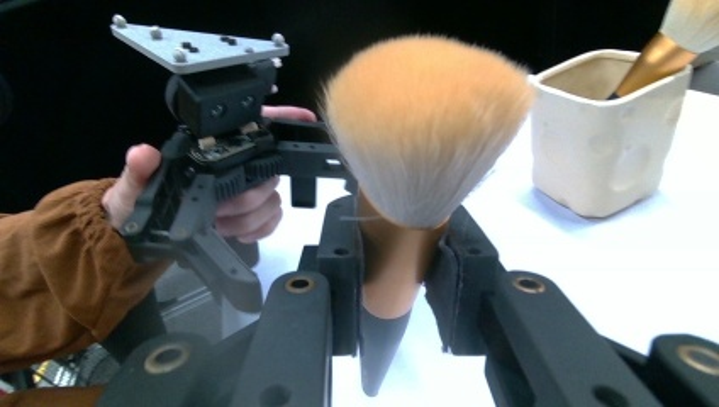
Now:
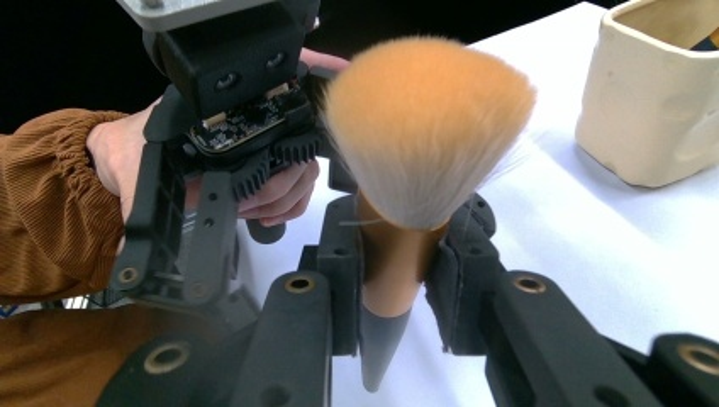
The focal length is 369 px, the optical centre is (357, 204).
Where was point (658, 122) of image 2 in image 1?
[589, 159]
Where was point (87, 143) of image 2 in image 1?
[102, 201]
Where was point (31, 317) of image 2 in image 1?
[20, 396]
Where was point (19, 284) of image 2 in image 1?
[24, 343]
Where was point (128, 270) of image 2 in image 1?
moved
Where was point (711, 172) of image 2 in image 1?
[648, 200]
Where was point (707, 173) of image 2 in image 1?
[645, 202]
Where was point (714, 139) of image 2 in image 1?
[638, 171]
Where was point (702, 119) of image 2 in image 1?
[623, 154]
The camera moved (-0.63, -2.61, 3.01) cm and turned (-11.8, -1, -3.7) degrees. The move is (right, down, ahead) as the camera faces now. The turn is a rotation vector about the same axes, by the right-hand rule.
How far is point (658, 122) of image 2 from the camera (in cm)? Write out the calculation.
In image 1: (589, 159)
Lens distortion: small
With the camera's turn undone = (589, 159) rotated by (11.8, 1, 3.7) degrees = (614, 94)
Parallax in x = 614 - 658 = -44 px
Pixels from centre = 614 - 357 = 257 px
Depth = (focal length * move right - pixels from centre * move ahead) / parallax = (369 * (-0.63) - 257 * 3.01) / (-44) = (-232.47 - 773.57) / (-44) = -1006.04 / (-44) = 22.9 cm
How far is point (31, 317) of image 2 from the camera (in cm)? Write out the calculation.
In image 1: (20, 396)
Lens distortion: small
With the camera's turn undone = (20, 396) rotated by (11.8, 1, 3.7) degrees = (47, 286)
Parallax in y = 286 - 317 = -31 px
Pixels from centre = 286 - 204 = 82 px
Depth = (focal length * move down - pixels from centre * move ahead) / parallax = (369 * (-2.61) - 82 * 3.01) / (-31) = (-963.09 - 246.82) / (-31) = -1209.91 / (-31) = 39.0 cm
